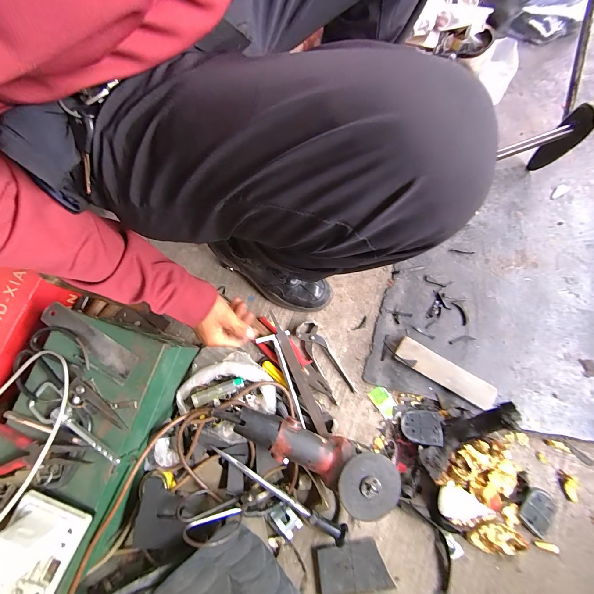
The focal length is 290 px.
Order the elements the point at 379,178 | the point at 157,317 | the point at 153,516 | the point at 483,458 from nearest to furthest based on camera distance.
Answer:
the point at 379,178 → the point at 153,516 → the point at 483,458 → the point at 157,317

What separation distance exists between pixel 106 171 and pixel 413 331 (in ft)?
1.703

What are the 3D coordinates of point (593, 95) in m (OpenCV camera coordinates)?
(0.666, -0.453, 0.658)

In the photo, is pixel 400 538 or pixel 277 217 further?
pixel 400 538

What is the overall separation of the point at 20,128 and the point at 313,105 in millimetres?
230

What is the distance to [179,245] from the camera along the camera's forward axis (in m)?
0.620

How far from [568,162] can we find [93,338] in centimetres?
95.0

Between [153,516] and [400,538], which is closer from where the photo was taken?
[153,516]

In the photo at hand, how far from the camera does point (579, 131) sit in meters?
0.496

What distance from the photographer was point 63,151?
24.8 centimetres

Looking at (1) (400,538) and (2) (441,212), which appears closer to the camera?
(2) (441,212)

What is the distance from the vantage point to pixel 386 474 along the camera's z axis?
1.430 ft

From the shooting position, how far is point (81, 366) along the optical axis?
0.398 meters

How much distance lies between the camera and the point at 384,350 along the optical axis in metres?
0.551

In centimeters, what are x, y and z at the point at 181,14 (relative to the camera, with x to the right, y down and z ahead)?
(-8.4, -20.6, 21.3)

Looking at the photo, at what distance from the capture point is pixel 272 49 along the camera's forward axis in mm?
352

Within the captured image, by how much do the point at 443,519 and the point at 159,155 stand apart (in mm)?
628

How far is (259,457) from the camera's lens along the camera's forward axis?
48.8cm

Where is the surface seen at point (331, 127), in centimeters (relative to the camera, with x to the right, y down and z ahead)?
(1.9, -9.5, 16.4)

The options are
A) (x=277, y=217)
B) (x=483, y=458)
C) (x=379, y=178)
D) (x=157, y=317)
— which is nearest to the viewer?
(x=379, y=178)

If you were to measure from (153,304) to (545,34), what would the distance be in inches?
39.06

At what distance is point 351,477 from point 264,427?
0.480ft

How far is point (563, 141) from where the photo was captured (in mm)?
522
